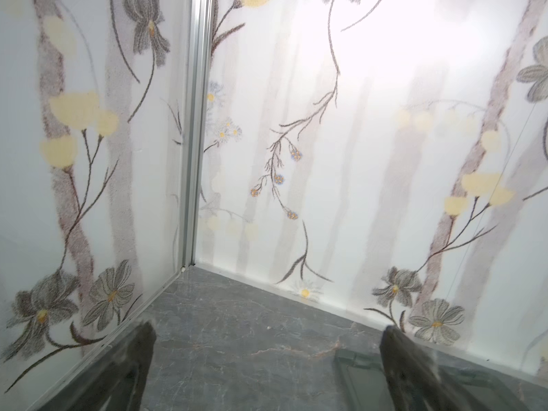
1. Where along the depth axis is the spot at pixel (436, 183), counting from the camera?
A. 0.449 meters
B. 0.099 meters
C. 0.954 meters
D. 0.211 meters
A
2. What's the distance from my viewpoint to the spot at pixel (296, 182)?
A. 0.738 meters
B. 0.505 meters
B
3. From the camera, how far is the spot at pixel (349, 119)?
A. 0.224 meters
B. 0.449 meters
B
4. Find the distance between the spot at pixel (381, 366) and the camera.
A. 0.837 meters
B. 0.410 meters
B
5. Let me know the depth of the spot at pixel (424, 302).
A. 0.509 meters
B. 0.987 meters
A
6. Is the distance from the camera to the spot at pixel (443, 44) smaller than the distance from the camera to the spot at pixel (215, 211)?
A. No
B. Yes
B
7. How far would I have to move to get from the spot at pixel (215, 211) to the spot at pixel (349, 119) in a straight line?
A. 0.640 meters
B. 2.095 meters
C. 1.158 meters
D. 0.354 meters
D
